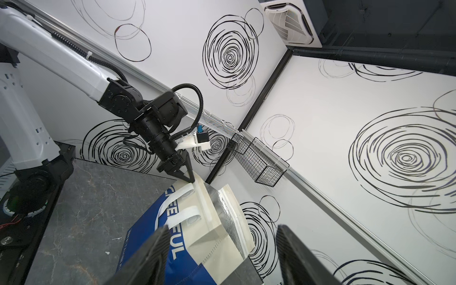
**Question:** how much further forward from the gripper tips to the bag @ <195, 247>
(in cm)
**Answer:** around 13 centimetres

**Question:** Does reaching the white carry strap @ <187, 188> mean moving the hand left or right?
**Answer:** left

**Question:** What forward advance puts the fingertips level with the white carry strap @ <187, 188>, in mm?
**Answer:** around 273 millimetres

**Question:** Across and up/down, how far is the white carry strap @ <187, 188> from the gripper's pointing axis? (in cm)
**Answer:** left 10 centimetres, down 21 centimetres

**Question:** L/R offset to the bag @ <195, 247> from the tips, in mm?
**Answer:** left 56 millimetres

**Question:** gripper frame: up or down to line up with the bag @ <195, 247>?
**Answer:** down

